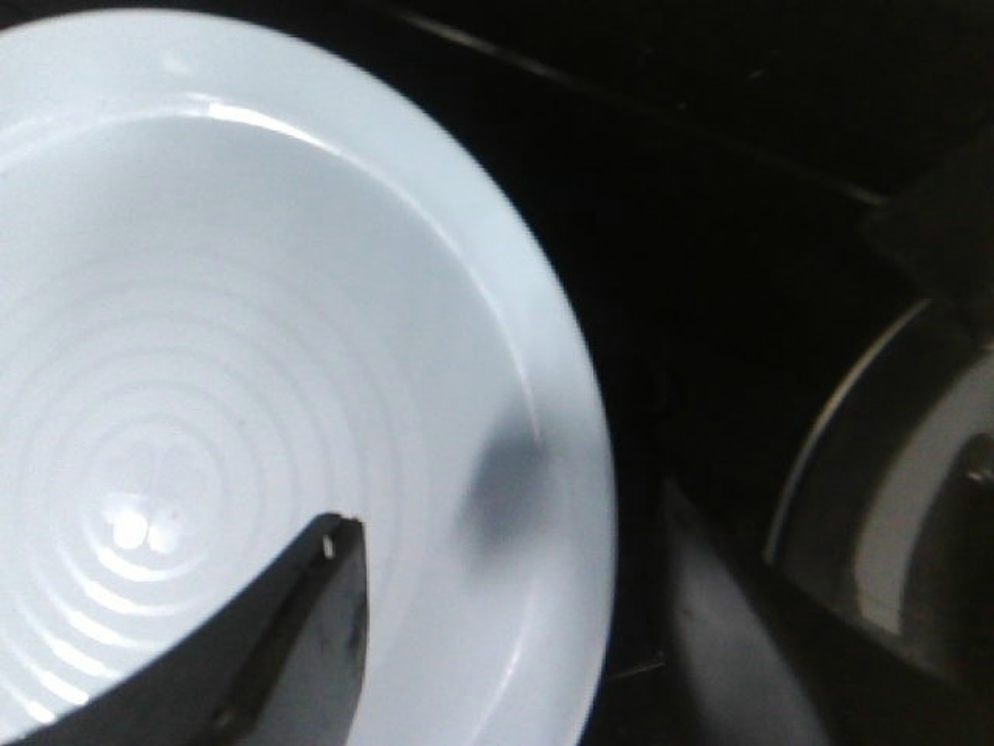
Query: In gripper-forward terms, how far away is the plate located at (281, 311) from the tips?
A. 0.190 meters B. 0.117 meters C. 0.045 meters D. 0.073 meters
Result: C
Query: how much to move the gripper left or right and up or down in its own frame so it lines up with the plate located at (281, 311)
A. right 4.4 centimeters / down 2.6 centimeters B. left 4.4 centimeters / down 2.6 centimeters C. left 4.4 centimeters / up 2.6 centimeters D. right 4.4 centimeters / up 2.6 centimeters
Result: C
